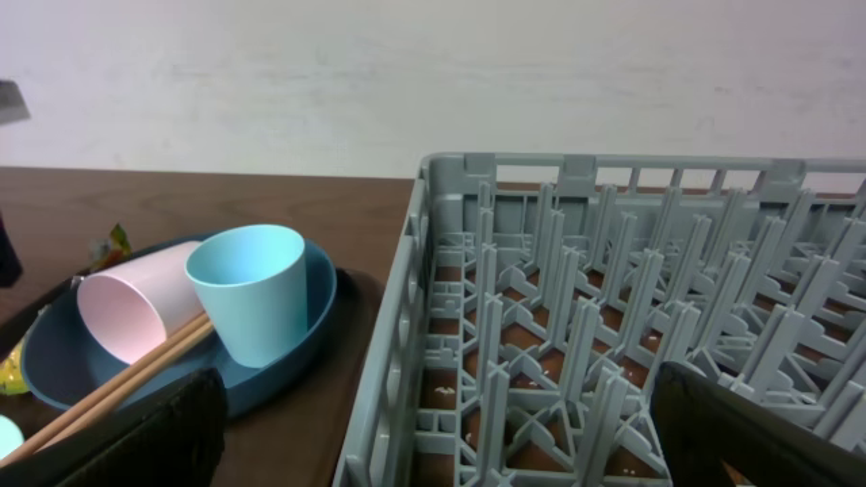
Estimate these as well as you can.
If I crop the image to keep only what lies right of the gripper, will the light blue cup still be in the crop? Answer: No
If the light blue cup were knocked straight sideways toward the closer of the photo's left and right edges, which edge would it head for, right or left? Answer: Left
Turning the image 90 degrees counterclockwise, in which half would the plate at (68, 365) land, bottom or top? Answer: Bottom
